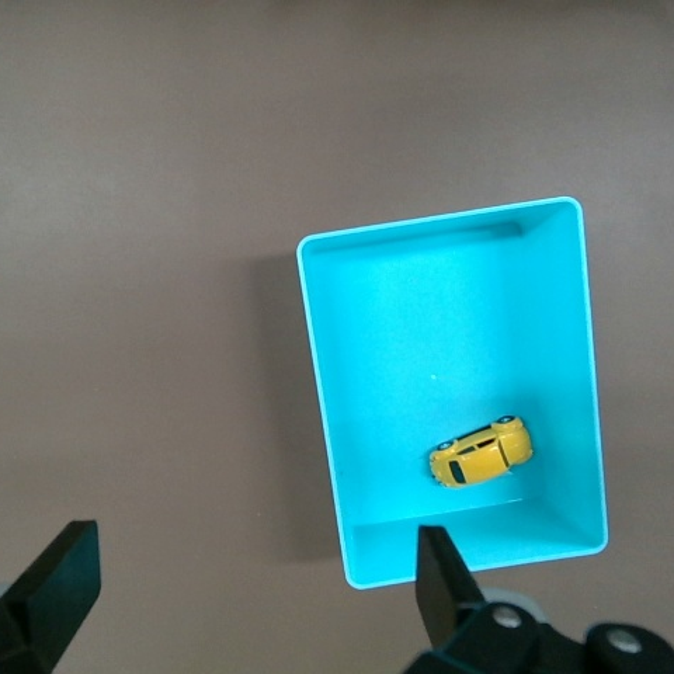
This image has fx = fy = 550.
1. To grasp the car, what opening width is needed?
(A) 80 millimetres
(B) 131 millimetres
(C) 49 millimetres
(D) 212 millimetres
C
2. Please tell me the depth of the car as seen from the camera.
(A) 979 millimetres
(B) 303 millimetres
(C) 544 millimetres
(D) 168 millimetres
C
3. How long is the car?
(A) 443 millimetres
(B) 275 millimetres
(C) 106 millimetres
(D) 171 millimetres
C
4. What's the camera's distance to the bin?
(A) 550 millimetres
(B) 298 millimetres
A
